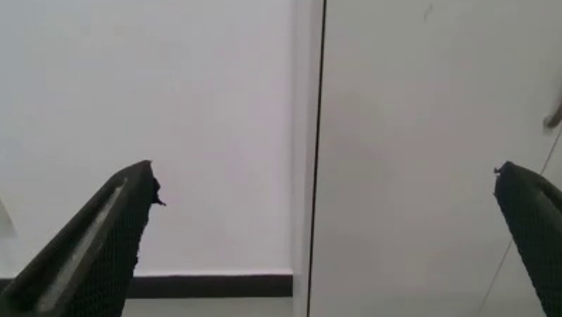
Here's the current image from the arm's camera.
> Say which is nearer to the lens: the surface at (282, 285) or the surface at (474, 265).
The surface at (474, 265), it seems.
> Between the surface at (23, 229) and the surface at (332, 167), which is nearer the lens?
Should be the surface at (332, 167).
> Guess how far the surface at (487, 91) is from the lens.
Somewhere near 385 millimetres.
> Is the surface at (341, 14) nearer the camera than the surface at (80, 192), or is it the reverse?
The surface at (341, 14), it seems.
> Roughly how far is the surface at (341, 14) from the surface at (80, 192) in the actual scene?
approx 565 millimetres
